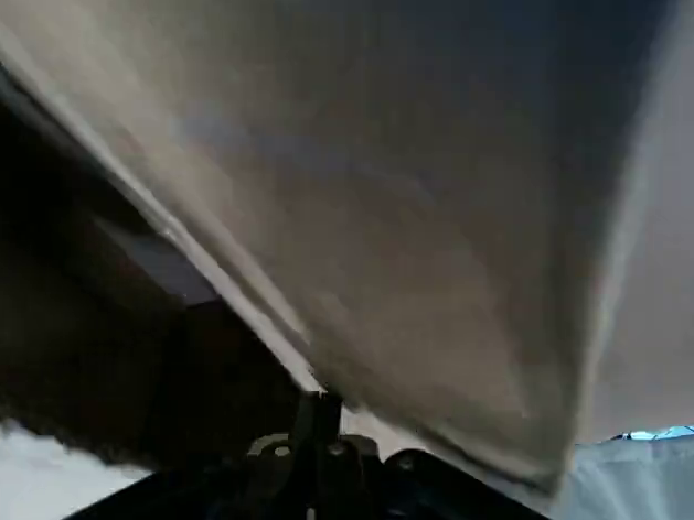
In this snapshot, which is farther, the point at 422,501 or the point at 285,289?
the point at 285,289

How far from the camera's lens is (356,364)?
187mm

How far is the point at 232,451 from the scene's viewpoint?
210mm

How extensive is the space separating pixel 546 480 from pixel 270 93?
0.732ft

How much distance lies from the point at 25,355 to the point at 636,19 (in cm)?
31.6

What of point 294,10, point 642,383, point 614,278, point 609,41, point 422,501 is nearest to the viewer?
point 422,501

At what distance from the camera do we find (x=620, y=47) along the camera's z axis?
20.1cm

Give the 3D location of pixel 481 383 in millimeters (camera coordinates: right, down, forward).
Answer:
(64, 59, 202)

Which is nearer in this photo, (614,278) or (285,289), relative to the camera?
(285,289)

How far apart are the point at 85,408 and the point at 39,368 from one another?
28 mm

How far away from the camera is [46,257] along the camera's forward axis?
8.50 inches

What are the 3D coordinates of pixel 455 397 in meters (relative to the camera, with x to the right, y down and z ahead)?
(0.049, 0.062, 0.192)

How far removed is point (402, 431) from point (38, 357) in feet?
0.559

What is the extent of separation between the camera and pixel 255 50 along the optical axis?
18.4cm

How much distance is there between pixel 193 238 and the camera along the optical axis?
195mm

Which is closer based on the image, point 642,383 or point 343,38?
point 343,38

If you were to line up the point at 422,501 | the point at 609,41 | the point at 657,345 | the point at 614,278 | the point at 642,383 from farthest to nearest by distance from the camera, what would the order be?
the point at 642,383 > the point at 657,345 > the point at 614,278 > the point at 609,41 > the point at 422,501

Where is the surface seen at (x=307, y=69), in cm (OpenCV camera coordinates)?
(-1.8, -8.4, 18.9)

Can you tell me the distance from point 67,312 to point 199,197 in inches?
3.76

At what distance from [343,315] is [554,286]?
14.5cm

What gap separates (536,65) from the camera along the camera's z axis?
197 mm

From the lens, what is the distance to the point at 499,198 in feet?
0.744

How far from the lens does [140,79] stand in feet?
0.597
